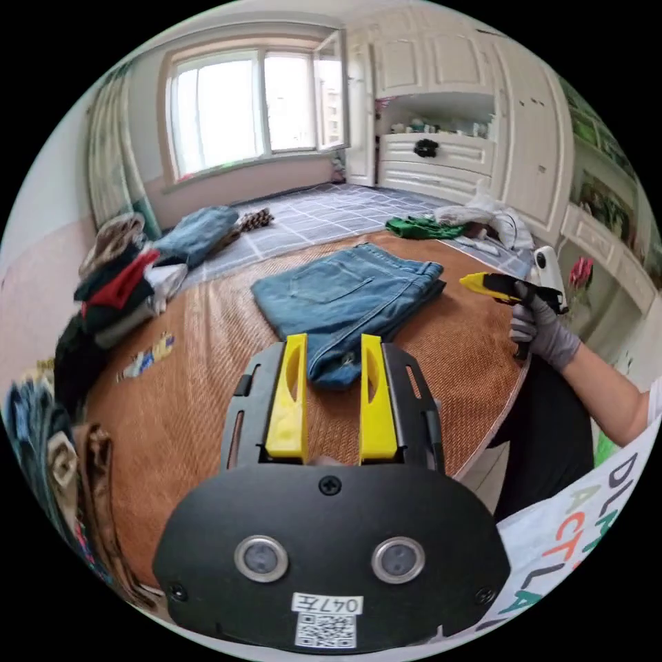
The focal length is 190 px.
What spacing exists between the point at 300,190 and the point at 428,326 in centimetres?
273.2

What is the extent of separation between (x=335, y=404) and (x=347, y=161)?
2967 mm

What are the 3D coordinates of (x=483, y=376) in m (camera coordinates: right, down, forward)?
(0.302, 0.079, 0.315)

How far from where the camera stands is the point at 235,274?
2.091ft

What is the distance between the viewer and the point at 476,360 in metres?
0.339

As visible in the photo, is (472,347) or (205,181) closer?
(472,347)

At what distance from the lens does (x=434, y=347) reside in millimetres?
365

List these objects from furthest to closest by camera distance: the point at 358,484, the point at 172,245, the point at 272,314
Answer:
the point at 172,245 > the point at 272,314 > the point at 358,484

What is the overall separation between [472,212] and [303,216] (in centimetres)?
116.6

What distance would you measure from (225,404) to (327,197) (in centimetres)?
214.4

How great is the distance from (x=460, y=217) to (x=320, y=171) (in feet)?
7.413

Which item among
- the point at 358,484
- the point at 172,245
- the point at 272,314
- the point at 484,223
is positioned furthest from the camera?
the point at 484,223

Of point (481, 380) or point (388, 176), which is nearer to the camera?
point (481, 380)

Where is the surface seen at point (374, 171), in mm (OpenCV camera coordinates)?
(489, -1912, 1742)

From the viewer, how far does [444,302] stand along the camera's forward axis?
18.66 inches

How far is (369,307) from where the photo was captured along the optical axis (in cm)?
38.2

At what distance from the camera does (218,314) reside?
480 millimetres

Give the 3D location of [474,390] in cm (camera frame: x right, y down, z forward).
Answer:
(26.4, 10.1, 29.6)

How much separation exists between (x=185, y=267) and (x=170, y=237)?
36.8cm

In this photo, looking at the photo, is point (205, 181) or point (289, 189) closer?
point (205, 181)

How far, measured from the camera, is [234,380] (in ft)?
1.084

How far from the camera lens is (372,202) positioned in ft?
4.945

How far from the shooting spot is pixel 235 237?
95.1 centimetres
